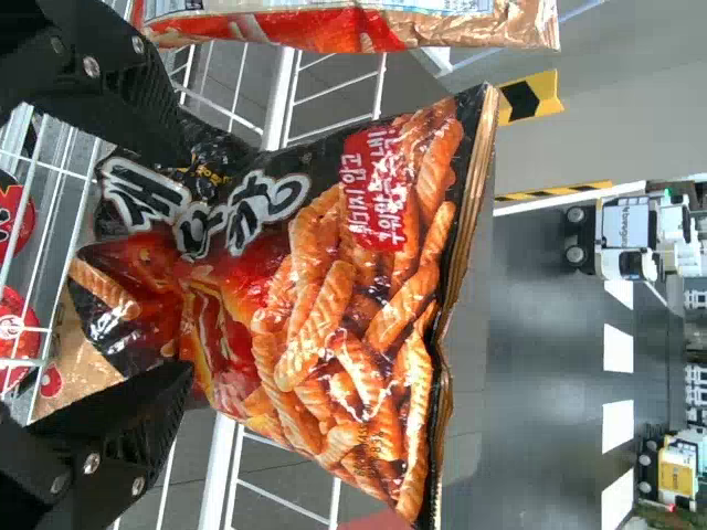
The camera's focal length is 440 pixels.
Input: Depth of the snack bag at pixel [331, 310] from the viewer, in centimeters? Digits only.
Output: 14.2
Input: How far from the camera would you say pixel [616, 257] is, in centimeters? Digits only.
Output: 364.1
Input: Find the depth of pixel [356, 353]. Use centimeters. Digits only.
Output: 13.6
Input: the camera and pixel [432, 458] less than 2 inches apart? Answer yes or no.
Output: No
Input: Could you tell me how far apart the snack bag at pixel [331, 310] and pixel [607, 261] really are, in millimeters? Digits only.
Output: 4130
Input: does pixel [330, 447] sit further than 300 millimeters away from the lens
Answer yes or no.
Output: No
